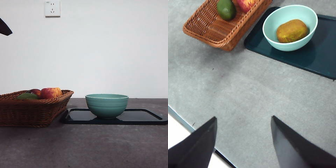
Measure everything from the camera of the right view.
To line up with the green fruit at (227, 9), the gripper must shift left.
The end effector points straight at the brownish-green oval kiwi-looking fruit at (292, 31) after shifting 11.1 centimetres to the right and 5.3 centimetres up.
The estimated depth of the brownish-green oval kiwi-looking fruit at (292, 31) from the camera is 36.1 centimetres.
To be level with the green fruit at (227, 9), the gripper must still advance 41.7 centimetres.
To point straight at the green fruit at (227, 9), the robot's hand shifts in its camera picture up.
